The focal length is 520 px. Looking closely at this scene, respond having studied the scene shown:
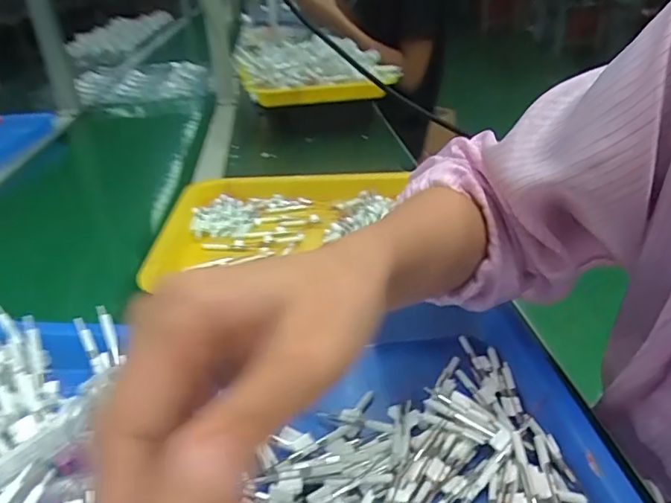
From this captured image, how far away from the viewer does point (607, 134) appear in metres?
0.26

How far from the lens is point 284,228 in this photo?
613 millimetres

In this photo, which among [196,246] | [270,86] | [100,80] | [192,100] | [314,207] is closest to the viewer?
[196,246]

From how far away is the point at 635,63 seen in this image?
9.97 inches

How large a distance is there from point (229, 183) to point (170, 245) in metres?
0.14

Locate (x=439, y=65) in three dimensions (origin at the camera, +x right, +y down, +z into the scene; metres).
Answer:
(0.267, -0.481, 1.339)

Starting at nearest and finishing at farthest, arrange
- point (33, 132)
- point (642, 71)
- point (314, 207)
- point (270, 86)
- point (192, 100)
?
point (642, 71) → point (314, 207) → point (270, 86) → point (33, 132) → point (192, 100)

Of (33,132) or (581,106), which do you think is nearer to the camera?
(581,106)

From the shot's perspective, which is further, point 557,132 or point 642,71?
point 557,132

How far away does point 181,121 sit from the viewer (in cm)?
122.5

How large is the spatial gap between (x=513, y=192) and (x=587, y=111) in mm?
55

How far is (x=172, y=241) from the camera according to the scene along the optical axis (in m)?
0.57

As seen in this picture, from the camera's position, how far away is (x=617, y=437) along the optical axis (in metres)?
0.35

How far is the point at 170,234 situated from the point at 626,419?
1.498 feet

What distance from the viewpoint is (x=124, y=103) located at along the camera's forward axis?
1.21 meters

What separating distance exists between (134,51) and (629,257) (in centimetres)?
193.2

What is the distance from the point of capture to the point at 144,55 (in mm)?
1916

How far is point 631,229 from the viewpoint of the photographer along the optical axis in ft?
0.93

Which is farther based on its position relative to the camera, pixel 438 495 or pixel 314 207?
pixel 314 207

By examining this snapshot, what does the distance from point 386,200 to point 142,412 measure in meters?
0.52

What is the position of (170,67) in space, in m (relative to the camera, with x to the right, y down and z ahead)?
(-0.451, -0.505, 1.424)

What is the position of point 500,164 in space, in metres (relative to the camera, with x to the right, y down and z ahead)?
(0.096, -0.050, 0.302)

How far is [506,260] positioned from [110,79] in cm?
143.3
